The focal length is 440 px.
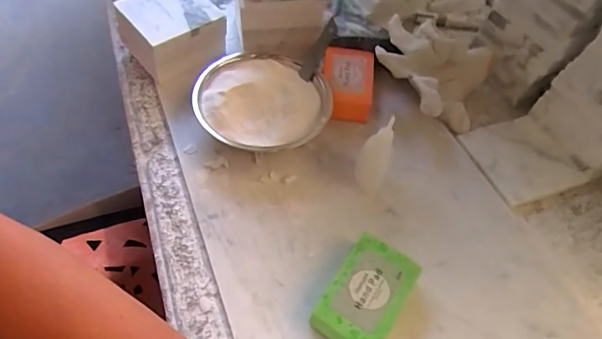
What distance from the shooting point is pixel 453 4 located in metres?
0.691

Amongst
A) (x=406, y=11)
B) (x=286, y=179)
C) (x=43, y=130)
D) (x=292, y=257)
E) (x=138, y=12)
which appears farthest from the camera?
(x=43, y=130)

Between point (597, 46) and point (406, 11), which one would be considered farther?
point (406, 11)

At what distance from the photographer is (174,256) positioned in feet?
1.396

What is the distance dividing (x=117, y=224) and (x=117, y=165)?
1257 millimetres

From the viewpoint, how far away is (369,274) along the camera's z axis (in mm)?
388

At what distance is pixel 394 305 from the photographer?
37.4 centimetres

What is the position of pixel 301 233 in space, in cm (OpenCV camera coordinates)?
(0.0, 6.3, 43.7)

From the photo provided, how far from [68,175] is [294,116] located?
4.903 feet

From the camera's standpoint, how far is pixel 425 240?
44.9 cm

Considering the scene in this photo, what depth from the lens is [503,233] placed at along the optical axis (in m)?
0.460

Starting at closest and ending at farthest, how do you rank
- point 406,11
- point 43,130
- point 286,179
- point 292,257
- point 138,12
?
point 292,257 < point 286,179 < point 138,12 < point 406,11 < point 43,130

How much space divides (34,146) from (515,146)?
67.61 inches

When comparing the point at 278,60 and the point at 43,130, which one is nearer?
the point at 278,60

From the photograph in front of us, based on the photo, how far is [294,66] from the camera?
532 millimetres

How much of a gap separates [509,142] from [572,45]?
0.381 ft

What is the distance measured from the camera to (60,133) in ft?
5.508

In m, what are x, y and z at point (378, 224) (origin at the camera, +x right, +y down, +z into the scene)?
(0.077, 0.055, 0.452)

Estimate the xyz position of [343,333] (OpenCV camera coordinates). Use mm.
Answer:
(34, 131, 359)

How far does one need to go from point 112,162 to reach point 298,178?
1435 mm

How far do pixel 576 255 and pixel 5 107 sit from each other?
6.134 feet

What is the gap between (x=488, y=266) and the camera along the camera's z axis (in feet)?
1.426

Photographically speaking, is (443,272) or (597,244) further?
(597,244)
